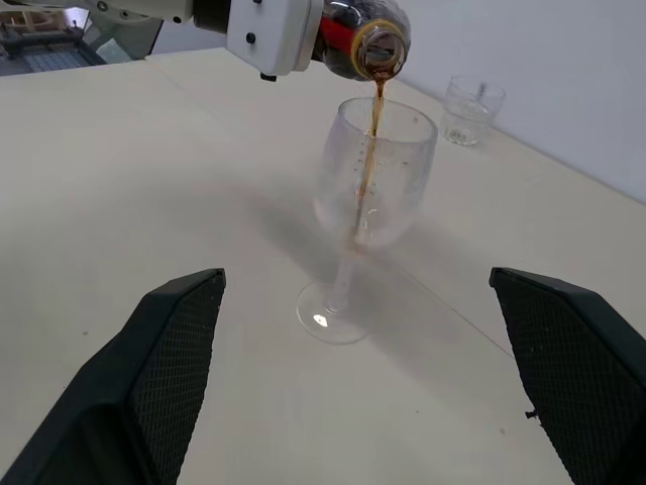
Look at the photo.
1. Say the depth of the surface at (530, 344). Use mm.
approximately 85 millimeters
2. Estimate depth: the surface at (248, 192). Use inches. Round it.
approximately 18 inches
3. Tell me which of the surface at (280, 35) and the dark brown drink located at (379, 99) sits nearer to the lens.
the surface at (280, 35)
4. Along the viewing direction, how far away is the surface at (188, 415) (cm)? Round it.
approximately 8 centimeters
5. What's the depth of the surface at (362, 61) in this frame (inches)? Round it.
approximately 9 inches
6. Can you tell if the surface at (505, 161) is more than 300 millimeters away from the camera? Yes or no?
yes
